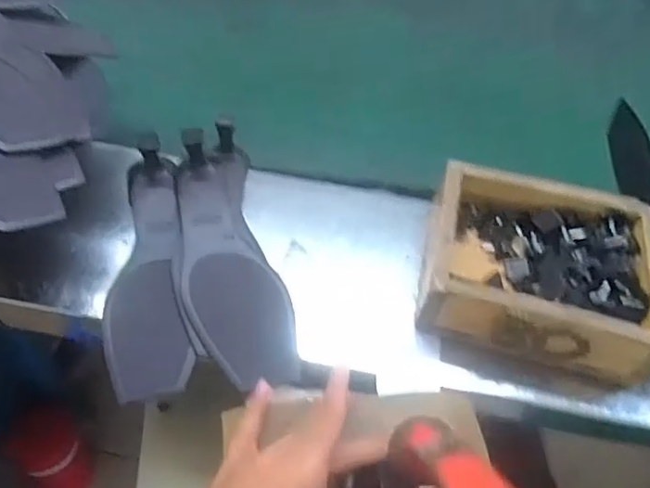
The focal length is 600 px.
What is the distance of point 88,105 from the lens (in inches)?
19.99

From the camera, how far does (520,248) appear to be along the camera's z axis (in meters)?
0.54

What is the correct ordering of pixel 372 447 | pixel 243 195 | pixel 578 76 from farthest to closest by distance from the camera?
pixel 578 76 → pixel 243 195 → pixel 372 447

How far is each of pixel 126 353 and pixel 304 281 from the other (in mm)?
161

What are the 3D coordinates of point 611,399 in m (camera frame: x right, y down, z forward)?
(0.227, 0.124, 0.492)

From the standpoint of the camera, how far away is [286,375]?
0.46 m

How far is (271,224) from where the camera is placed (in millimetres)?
560

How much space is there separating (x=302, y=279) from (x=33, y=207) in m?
0.23

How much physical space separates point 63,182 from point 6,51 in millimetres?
146

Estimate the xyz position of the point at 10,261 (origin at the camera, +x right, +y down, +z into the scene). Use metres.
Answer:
(-0.298, 0.016, 0.553)

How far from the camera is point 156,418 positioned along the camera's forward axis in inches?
21.34

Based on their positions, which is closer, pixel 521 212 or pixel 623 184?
pixel 521 212

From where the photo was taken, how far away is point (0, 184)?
424 mm

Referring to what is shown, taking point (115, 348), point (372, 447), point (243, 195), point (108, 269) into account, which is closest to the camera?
point (372, 447)

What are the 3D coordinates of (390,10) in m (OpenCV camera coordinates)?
(0.093, -0.333, 0.865)

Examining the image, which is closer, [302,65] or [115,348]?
[115,348]

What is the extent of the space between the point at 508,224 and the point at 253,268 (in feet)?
0.78

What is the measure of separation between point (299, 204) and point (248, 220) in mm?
54

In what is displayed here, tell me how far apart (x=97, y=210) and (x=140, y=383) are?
0.19 m

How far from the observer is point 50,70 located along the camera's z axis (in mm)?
511

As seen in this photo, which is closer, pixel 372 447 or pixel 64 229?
pixel 372 447

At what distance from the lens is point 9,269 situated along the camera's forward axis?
0.55 m

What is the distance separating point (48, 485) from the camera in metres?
1.01
